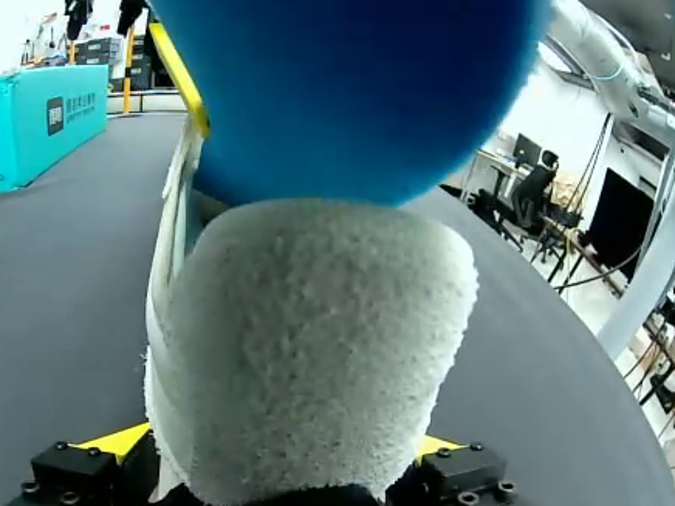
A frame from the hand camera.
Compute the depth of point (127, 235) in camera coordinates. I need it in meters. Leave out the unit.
0.221
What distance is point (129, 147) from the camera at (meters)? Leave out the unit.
0.434
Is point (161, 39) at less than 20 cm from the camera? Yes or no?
yes
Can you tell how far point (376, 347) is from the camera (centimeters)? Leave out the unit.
5.5
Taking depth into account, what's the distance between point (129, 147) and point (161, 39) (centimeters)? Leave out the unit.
47.2
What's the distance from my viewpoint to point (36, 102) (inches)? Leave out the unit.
9.9
